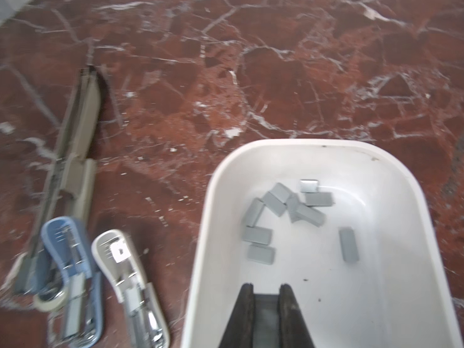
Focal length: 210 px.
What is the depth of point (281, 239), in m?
0.21
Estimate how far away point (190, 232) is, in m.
0.23
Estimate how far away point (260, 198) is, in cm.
23.2
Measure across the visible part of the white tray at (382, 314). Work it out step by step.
Physical size ≈ 16.6 cm
Edge pixels: (197, 249), (437, 249)
Size in the image = 437 - 197 = 240 px
